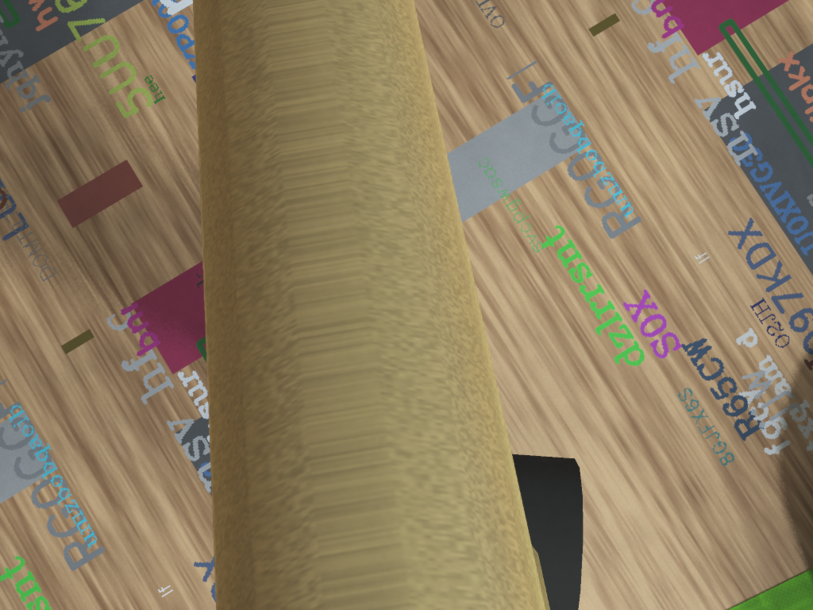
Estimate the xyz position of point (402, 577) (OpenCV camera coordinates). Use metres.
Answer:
(-0.001, 0.036, 0.184)

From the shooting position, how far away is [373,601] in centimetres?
18.2

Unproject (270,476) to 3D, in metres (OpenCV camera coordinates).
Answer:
(-0.020, 0.025, 0.201)

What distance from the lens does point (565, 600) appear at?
405 mm

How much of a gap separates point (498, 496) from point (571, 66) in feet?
1.495

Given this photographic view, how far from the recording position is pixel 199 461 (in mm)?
607

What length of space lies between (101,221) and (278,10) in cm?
37.3

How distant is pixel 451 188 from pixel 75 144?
0.404m

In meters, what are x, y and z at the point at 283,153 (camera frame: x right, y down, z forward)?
(-0.022, -0.026, 0.241)

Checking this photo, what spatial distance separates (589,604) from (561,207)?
0.176 m

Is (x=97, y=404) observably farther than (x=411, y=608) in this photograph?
Yes

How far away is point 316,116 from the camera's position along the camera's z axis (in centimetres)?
24.7

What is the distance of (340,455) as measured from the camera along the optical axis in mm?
198

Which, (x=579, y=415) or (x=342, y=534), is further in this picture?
(x=579, y=415)

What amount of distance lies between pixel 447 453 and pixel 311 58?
0.092 meters

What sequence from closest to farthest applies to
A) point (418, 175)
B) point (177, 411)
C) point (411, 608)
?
point (411, 608)
point (418, 175)
point (177, 411)

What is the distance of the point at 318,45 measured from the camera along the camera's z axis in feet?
0.852

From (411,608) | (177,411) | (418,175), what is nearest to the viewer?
(411,608)

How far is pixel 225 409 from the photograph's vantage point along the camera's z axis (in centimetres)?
21.7

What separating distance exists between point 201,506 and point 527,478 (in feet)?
0.745

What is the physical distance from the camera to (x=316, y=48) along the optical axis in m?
0.259

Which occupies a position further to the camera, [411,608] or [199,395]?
[199,395]

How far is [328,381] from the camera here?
0.207m
